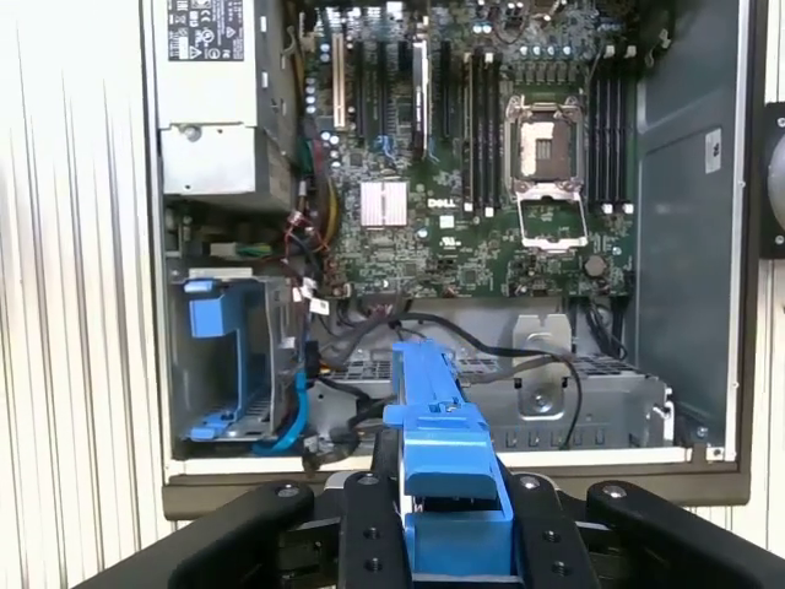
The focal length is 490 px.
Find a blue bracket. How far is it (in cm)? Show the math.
Pixel: (450, 463)
Edges: (404, 467), (494, 451)
Apparent size = sqrt((494 - 404)^2 + (467 - 451)^2) = 91 px
True size: about 2.1 cm
Distance = focal length * true size / apparent size = 490 * 2.1 / 91 = 11.3 cm
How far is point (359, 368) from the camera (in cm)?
46.3
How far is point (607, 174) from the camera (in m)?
0.481
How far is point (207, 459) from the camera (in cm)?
33.7
